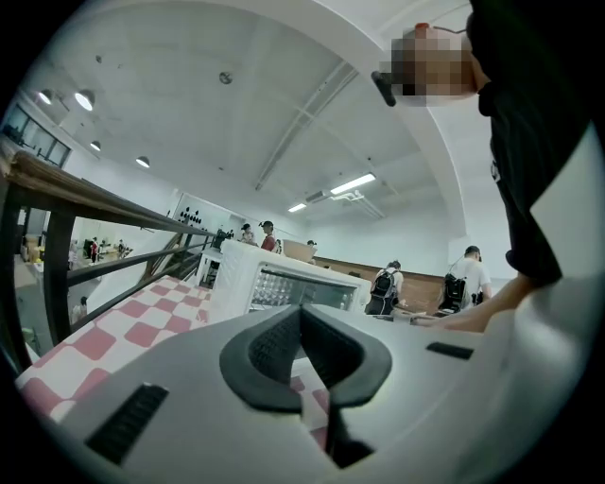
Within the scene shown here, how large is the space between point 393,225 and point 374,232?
0.555 metres

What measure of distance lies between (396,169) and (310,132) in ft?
6.261

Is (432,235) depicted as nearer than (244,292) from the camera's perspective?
No

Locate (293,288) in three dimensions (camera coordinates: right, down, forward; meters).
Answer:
(-0.027, 0.211, 0.571)

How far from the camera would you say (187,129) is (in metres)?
2.913

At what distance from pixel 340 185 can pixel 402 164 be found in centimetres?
136.3

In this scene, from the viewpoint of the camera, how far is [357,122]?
6.406ft

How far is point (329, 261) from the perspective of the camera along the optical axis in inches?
191.36

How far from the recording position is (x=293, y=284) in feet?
1.881

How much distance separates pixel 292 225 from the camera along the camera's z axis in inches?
240.22

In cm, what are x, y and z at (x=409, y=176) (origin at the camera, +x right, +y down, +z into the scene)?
(229.0, -128.9, 241.1)

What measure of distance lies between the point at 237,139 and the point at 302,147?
1849mm

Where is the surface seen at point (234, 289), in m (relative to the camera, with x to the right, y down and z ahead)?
(-0.102, 0.081, 0.205)

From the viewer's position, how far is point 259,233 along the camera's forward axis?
5.589 m

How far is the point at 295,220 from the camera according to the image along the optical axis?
6.147m

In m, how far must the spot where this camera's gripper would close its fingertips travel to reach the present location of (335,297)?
0.390

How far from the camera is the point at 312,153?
10.126ft

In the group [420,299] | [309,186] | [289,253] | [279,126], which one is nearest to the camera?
[289,253]

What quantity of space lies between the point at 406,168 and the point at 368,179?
2.883 ft

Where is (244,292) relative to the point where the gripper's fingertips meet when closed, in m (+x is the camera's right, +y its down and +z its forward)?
(-0.094, 0.032, 0.096)

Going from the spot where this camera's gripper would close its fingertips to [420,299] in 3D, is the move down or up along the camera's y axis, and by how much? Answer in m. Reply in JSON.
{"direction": "down", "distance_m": 1.172}

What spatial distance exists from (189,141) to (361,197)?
5.544 meters

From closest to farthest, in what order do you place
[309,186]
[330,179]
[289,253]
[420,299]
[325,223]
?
[289,253]
[420,299]
[330,179]
[309,186]
[325,223]

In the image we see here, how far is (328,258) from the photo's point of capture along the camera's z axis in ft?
16.197

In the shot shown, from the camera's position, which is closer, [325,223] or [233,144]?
[233,144]

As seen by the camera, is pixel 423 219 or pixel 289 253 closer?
pixel 289 253

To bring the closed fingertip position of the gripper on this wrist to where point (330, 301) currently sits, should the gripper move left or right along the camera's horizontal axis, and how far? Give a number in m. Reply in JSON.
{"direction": "right", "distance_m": 0.097}
